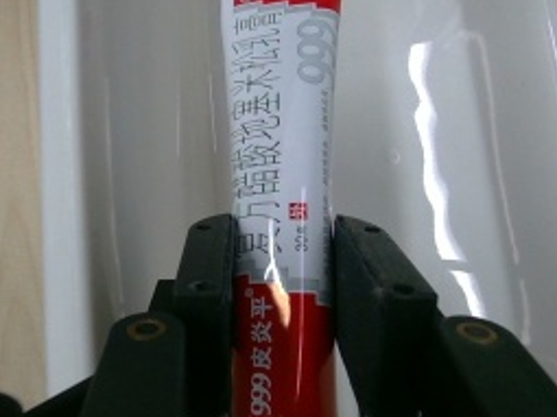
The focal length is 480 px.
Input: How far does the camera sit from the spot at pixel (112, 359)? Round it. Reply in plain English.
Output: Around 6 cm.
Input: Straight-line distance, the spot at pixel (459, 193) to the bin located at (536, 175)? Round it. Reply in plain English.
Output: Close to 3 cm.
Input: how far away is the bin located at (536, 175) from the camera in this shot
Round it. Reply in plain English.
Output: About 21 cm.
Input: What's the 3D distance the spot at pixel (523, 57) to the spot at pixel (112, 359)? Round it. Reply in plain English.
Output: About 22 cm, straight-line.
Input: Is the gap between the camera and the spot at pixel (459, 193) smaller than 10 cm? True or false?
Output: False
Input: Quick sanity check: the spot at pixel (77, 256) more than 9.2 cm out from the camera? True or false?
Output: True
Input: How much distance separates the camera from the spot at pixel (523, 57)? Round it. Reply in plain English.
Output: Around 22 cm.
